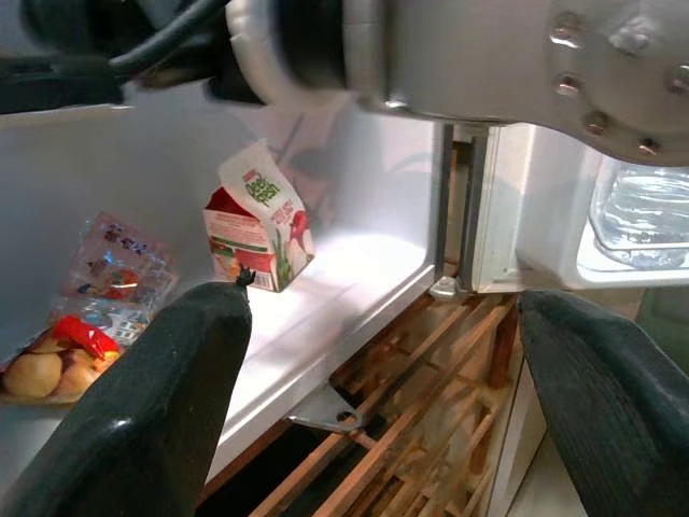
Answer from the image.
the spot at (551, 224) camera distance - 325 millimeters
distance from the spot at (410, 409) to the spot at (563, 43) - 270 millimeters
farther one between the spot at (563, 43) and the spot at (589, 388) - The spot at (563, 43)
